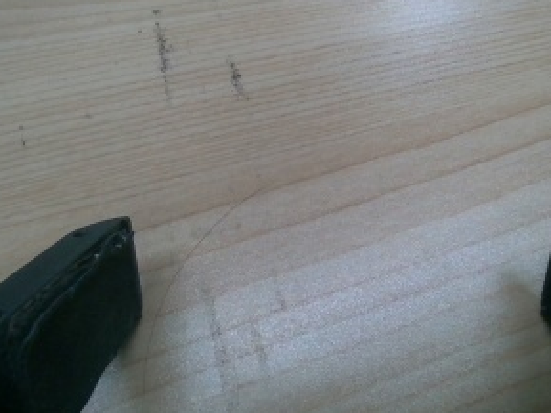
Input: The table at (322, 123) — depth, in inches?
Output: The camera is 5.0in from the table at (322, 123).
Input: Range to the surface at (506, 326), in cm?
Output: Somewhere near 10.2cm.
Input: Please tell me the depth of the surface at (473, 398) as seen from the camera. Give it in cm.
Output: Its depth is about 9.5cm.
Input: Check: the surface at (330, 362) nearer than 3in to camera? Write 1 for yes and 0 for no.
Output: 0
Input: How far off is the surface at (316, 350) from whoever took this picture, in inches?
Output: It's roughly 4.0in from the lens.
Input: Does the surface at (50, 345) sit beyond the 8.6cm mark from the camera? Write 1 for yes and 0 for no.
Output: 0
